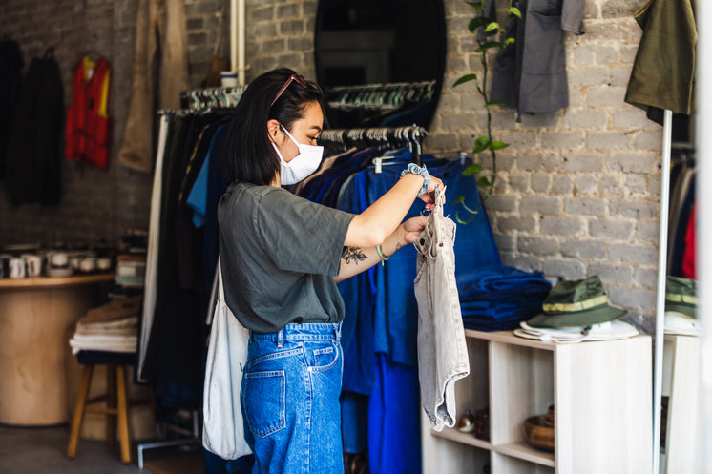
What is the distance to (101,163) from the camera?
520 cm

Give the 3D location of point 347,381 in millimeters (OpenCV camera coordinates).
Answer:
(-29, 520, 2807)

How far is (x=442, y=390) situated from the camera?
2.15 m

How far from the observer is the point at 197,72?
4.53 metres

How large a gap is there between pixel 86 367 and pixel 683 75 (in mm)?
3137

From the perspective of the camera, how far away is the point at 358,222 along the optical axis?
191 centimetres

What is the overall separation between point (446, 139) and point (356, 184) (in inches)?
29.7

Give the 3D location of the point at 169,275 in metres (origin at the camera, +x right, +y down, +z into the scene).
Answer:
(-0.85, 0.17, 3.55)

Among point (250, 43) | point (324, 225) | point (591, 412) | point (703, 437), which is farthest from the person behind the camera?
point (250, 43)

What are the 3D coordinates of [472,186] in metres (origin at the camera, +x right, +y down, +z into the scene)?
(0.46, -0.20, 3.11)

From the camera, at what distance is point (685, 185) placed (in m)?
2.62

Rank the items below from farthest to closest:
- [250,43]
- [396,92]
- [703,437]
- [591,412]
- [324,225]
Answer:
[250,43] → [396,92] → [591,412] → [324,225] → [703,437]

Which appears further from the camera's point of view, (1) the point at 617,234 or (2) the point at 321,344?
(1) the point at 617,234

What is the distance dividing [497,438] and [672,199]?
3.32 feet

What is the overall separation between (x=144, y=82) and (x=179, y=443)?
209 centimetres

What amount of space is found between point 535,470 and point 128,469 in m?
2.10

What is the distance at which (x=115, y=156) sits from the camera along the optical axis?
5.16 meters

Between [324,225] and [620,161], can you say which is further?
[620,161]

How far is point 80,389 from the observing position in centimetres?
406

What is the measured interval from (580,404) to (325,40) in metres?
2.19

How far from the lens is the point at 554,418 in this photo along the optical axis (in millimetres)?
2490

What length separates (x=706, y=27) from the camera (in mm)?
1085

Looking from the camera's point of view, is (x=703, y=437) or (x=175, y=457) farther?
(x=175, y=457)
